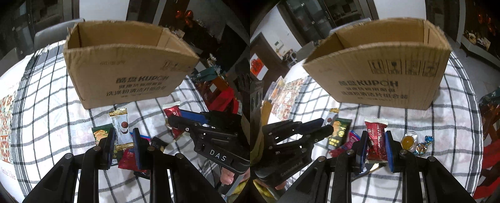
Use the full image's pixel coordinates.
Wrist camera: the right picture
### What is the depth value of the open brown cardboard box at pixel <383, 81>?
Close to 13.3 cm.

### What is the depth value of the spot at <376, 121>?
Close to 12.6 cm.

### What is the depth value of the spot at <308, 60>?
Close to 13.8 cm.

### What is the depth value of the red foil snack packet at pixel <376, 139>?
Close to 11.3 cm.

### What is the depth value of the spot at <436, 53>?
Close to 7.0 cm.

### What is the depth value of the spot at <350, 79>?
Close to 14.4 cm.

